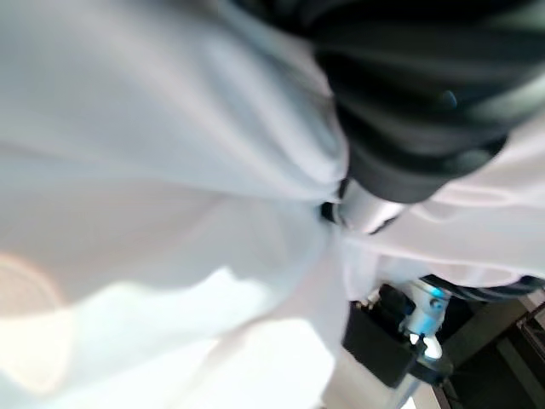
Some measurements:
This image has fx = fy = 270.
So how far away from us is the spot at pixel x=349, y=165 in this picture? Roughly 2.9 inches
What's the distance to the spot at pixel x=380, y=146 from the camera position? Roughly 2.5 inches
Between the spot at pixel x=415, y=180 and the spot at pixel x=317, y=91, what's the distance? Roughly 1.3 inches
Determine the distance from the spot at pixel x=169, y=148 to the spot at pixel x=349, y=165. Roughly 1.9 inches
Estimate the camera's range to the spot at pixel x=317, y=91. Roughly 2.7 inches
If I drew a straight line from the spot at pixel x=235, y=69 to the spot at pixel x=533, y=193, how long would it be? Roughly 3.5 inches
